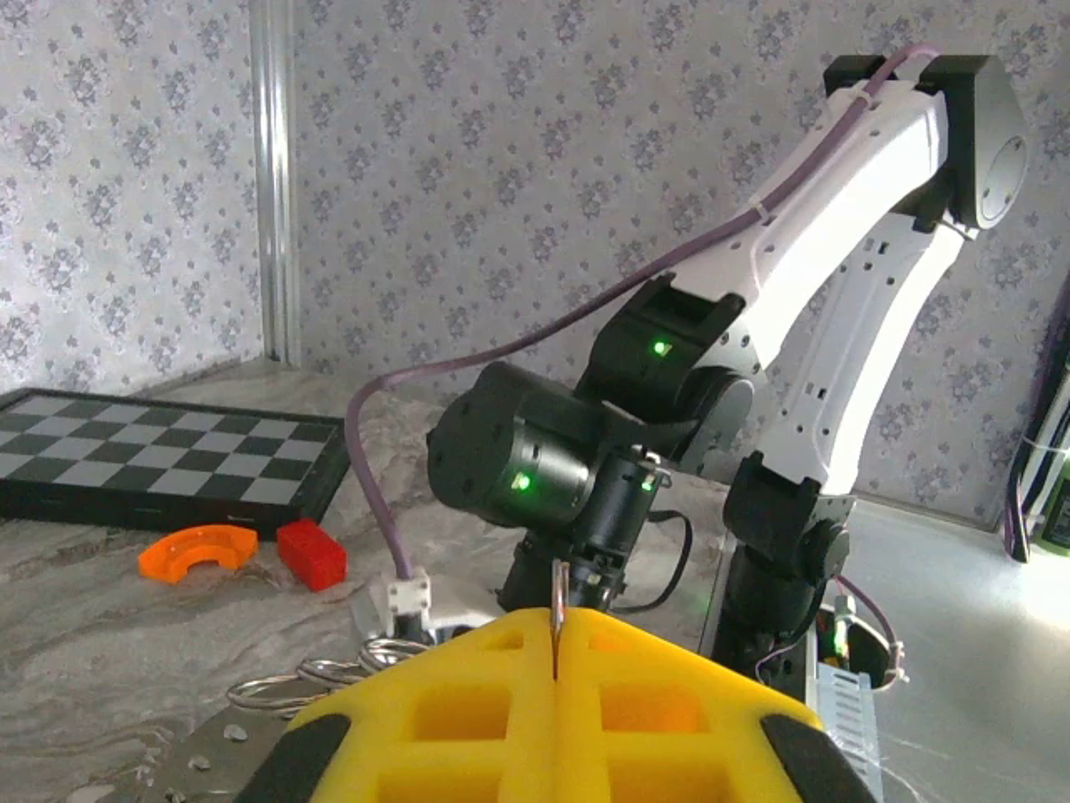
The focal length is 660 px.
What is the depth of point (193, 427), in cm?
66.9
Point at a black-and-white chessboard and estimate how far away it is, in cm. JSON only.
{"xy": [109, 460], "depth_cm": 59.3}
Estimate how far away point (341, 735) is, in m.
0.061
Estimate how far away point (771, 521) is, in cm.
47.9
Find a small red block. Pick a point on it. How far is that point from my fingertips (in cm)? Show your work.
Where the fingertips would meet: at (552, 649), depth ≈ 9.3 cm
Small red block: at (313, 556), depth ≈ 52.4 cm
Forward = object depth − fingertip depth = 52.4 − 9.3 = 43.1 cm
Right of the fingertips ≈ -18.5 cm
Down from the fingertips ≈ 8.8 cm
Total distance = √(forward² + right² + down²) = √(43.1² + (-18.5)² + 8.8²) = 47.7 cm
